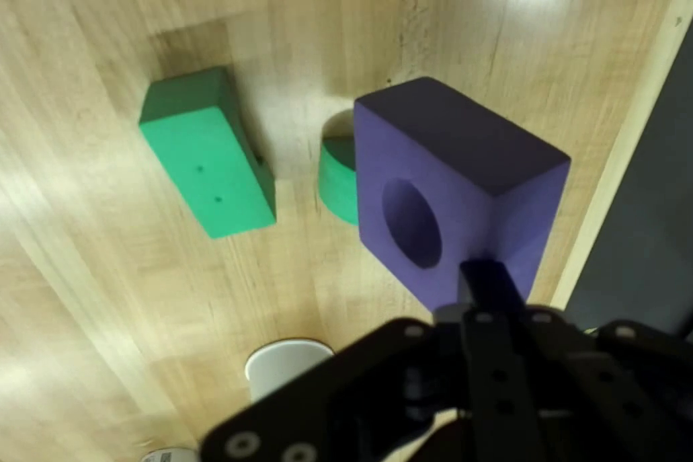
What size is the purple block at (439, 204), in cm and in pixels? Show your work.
Physical span ~ 8.1 cm
Opposite edges: (410, 292), (474, 102)
Span in pixels = sqrt((474 - 410)**2 + (292 - 102)**2) = 200 px
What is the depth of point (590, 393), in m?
0.09
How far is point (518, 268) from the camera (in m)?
0.17
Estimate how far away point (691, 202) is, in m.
1.95
